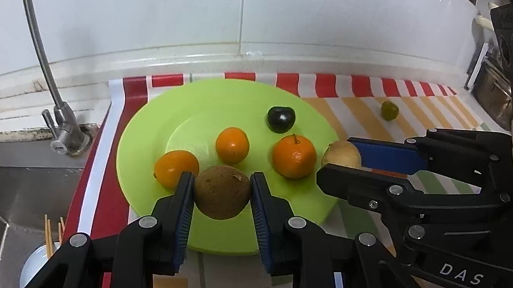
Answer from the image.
Should the brown-yellow fruit located at (x=342, y=153) be moved right or left so that it lands in the horizontal middle of the photo?
=> Left.
would the dark fruit located at (x=281, y=118) travel farther from the camera or closer to it on its way to the brown-yellow fruit located at (x=342, y=153)?
=> Closer.
Which direction in the image, down or up, should the brown fruit located at (x=221, y=194) be moved toward the dark fruit located at (x=281, y=118)?
=> Up.
